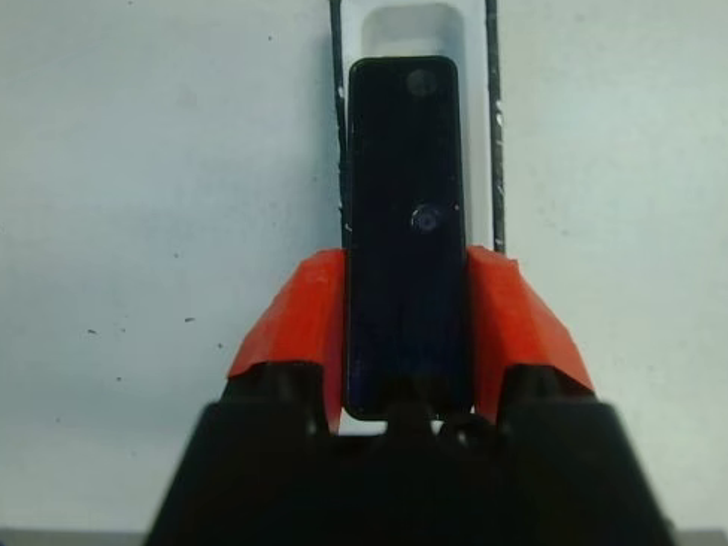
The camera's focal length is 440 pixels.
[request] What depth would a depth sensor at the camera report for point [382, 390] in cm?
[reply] The depth is 10.5 cm.
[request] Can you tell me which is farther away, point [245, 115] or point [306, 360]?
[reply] Point [245, 115] is the farther one.
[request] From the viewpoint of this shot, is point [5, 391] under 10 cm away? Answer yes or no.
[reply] no
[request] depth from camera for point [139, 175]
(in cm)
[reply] About 16.4 cm from the camera.
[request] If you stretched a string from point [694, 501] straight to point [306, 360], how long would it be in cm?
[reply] That's roughly 14.8 cm.
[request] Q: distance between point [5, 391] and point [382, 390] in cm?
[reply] My estimate is 15.3 cm.
